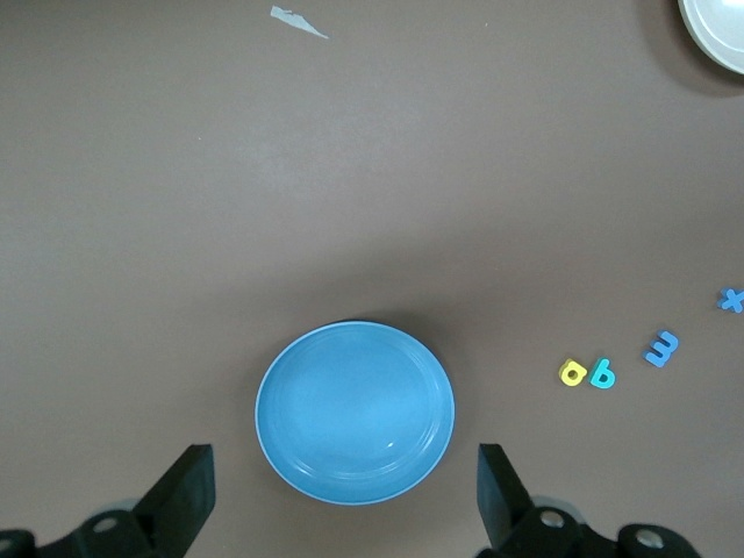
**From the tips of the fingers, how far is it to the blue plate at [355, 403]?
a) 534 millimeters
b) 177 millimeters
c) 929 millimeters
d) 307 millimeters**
d

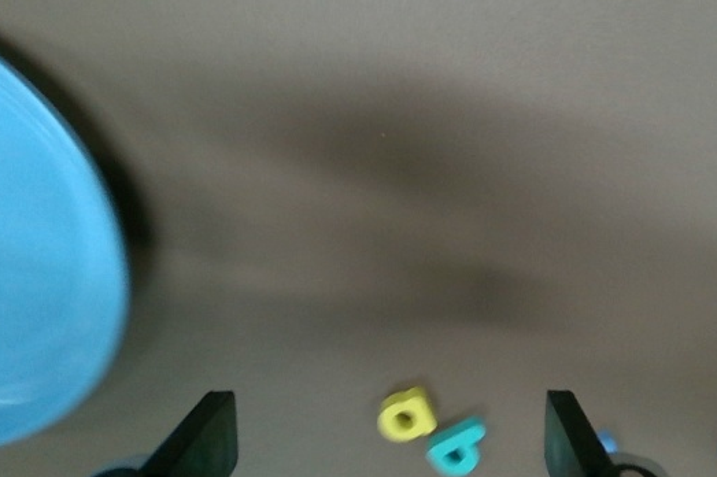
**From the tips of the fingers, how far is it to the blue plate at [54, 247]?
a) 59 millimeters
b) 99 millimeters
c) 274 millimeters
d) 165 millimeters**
d

